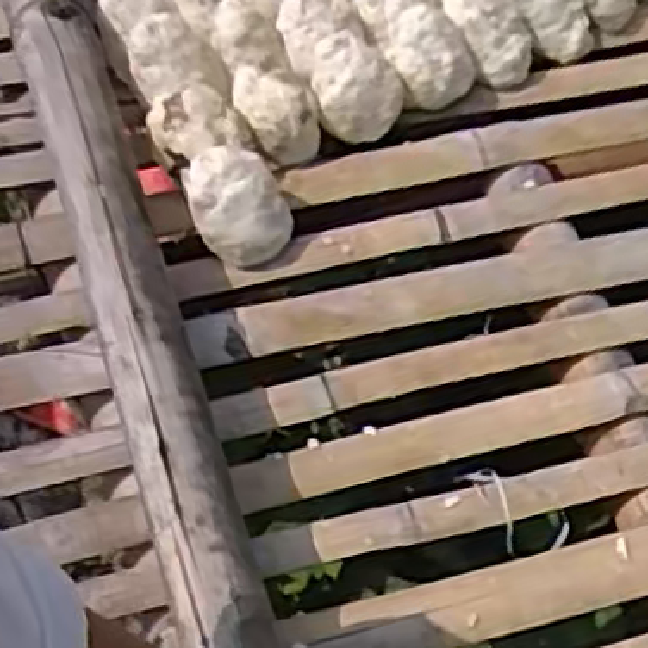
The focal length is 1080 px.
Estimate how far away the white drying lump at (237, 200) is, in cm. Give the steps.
Edges: (207, 148), (266, 265)
Actual size ~ 9.6 cm
Apparent size = sqrt((266 - 207)**2 + (265 - 148)**2) = 131 px
Depth = focal length * actual size / apparent size = 1080 * 9.6 / 131 = 79.1 cm
